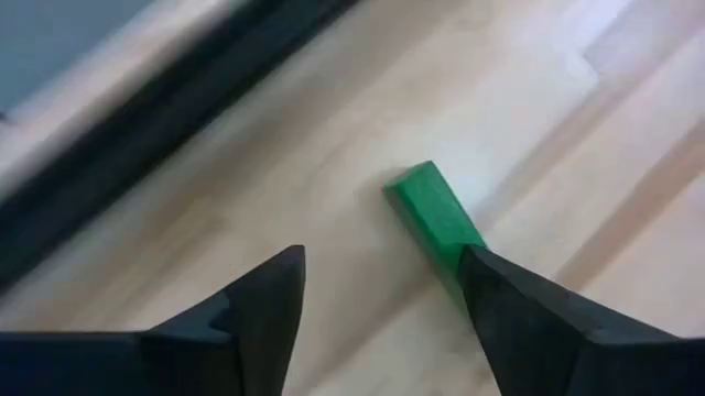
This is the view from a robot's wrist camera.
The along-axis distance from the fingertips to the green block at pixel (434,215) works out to 0.5 in.
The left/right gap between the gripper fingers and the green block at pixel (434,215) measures 0.6 in to the right.
